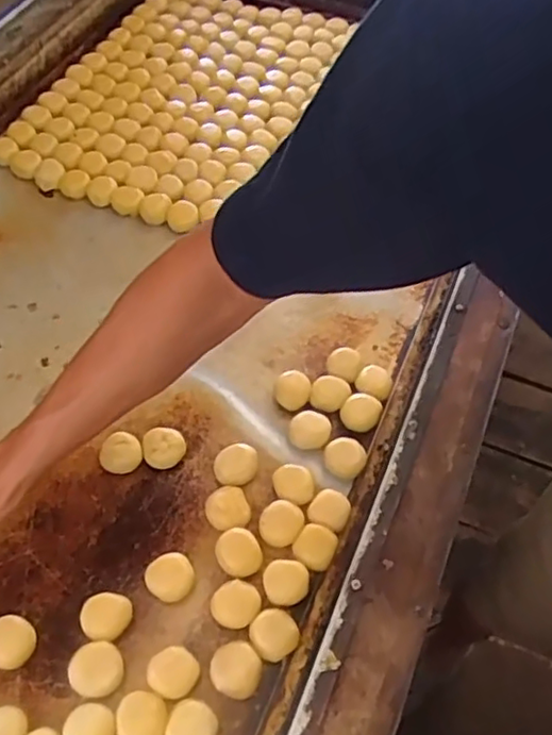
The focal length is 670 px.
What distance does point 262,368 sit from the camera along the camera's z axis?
70.0cm

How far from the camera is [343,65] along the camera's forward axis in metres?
0.30

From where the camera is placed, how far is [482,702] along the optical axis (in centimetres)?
122.9

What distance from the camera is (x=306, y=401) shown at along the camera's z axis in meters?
0.67

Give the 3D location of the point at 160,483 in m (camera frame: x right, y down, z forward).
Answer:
(-0.109, 0.109, 0.629)

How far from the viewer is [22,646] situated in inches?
20.97

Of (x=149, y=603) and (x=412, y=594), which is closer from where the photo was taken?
(x=412, y=594)

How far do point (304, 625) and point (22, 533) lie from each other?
26.1 centimetres

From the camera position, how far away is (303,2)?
101.3cm

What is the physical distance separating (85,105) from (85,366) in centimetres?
58.0

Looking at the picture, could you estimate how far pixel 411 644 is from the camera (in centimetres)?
49.1

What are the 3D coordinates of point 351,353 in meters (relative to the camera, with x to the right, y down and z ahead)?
(0.078, -0.014, 0.697)

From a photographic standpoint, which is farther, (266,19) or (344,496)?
(266,19)

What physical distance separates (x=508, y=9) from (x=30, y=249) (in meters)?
0.66

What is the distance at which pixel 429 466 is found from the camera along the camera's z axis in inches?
22.31

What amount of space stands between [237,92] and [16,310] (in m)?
0.44

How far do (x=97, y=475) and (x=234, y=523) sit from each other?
0.461ft

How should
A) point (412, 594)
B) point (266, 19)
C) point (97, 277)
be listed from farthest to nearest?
point (266, 19), point (97, 277), point (412, 594)

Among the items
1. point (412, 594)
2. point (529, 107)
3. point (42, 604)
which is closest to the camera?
point (529, 107)

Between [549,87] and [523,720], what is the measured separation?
1.22 m

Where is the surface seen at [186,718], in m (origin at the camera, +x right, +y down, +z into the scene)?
(-0.067, 0.263, 0.503)

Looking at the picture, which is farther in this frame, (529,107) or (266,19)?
(266,19)

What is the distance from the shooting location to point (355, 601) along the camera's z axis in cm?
50.2
